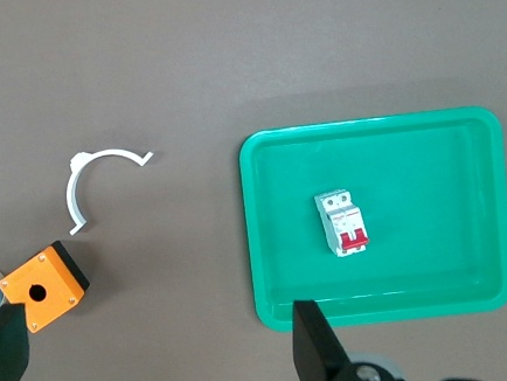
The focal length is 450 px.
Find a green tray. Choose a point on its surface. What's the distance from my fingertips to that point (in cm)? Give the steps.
Where the fingertips would meet: at (159, 310), depth ≈ 16.4 cm
Green tray: at (424, 173), depth ≈ 59.6 cm
Forward = object depth - fingertip depth = 59.6 - 16.4 = 43.2 cm
Right of the fingertips ≈ 32.2 cm
Down from the fingertips ≈ -2.3 cm
Total distance = √(forward² + right² + down²) = √(43.2² + 32.2² + (-2.3)²) = 53.9 cm
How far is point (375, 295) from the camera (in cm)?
60.7
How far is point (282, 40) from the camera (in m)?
0.593
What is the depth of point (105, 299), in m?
0.619
